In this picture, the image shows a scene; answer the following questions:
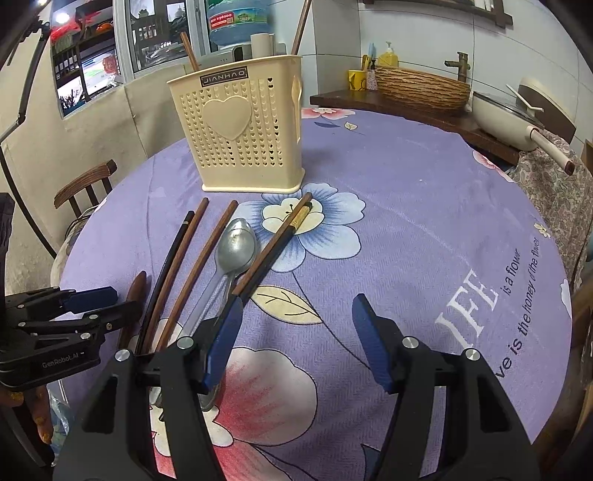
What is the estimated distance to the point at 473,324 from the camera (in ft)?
0.398

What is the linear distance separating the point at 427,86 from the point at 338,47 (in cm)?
51.0

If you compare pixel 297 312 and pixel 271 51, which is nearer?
pixel 297 312

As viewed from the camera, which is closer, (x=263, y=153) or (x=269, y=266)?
(x=269, y=266)

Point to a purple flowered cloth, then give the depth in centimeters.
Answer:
[407,207], 22.6 centimeters

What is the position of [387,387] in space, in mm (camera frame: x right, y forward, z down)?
(31, 62, 51)

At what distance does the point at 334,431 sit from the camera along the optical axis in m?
0.092

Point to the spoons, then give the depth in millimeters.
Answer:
(237,244), 187 millimeters

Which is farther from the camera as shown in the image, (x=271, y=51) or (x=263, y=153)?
(x=271, y=51)

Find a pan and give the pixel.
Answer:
(511,118)

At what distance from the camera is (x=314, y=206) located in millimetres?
241

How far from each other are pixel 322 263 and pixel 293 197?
0.329 ft

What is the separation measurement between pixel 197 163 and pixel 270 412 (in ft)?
0.896

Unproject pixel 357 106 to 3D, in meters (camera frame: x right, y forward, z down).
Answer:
(0.216, 0.690, -0.468)

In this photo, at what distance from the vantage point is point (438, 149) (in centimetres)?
33.4

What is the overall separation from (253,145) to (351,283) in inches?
6.75

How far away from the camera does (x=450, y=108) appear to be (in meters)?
0.552

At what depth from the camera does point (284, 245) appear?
20.3 cm

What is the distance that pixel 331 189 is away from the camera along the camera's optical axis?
0.261 m

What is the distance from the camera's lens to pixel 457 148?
33.2 centimetres
